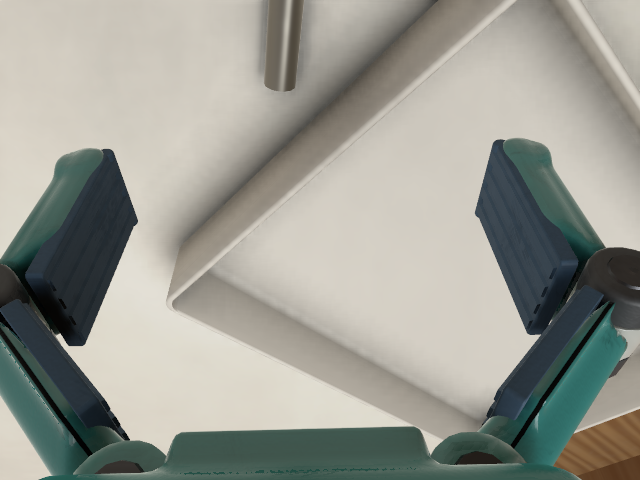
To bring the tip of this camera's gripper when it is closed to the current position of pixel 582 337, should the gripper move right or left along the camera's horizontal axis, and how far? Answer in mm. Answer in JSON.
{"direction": "right", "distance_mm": 48}

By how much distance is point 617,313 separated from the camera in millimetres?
90

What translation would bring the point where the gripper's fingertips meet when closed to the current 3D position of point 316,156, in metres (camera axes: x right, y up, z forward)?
(0.002, 0.024, 0.105)

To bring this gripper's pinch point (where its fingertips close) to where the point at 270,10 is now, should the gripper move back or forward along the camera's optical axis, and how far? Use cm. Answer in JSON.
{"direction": "forward", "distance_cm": 8.6}

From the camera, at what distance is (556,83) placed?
258mm

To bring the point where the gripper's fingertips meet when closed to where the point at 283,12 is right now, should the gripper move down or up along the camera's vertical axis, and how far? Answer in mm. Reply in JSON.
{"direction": "up", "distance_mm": 84}

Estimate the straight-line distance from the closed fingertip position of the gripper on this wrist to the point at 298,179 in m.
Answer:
0.108

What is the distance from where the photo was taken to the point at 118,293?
0.366 m

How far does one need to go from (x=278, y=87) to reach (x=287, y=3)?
3.9 cm

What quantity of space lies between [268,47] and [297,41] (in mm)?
14

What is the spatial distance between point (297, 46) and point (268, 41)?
0.014 metres

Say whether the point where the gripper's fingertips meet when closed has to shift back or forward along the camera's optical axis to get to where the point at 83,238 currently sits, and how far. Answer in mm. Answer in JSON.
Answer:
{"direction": "back", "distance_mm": 24}

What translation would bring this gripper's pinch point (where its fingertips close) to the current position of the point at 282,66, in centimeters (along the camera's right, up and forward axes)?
(-1.4, 6.6, 10.0)

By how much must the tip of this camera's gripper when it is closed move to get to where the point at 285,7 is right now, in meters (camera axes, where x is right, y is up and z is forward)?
(-0.011, 0.085, 0.081)

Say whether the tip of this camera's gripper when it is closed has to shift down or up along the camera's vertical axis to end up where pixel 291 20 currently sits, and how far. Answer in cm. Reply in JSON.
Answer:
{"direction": "up", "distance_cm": 8.1}

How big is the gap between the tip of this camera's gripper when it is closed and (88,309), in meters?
0.062

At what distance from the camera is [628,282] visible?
8.9 centimetres

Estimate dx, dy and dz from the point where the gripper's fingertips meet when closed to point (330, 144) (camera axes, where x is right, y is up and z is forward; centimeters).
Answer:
(0.9, 2.9, 10.0)

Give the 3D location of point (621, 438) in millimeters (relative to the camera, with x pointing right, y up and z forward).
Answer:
(735, -484, 1211)

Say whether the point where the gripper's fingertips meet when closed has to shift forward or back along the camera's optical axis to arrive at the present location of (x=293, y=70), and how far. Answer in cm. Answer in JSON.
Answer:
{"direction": "forward", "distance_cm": 10.4}
